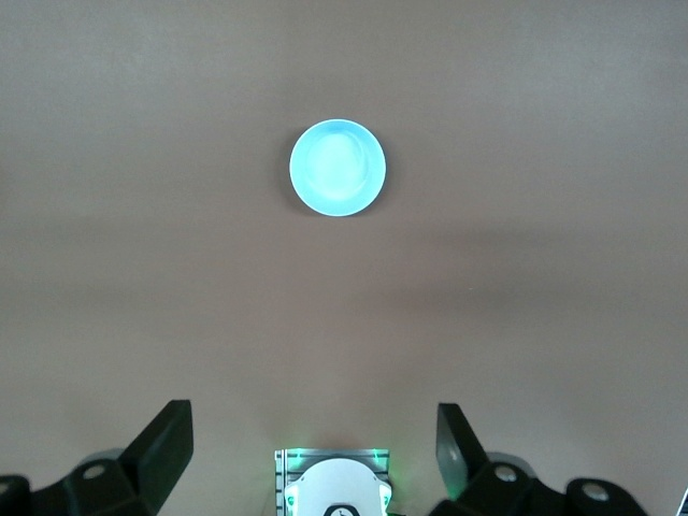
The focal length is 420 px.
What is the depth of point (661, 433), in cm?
72.8
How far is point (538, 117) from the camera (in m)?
0.555
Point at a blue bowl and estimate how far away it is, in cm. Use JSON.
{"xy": [338, 167], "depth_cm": 56.2}
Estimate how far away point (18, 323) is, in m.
0.610
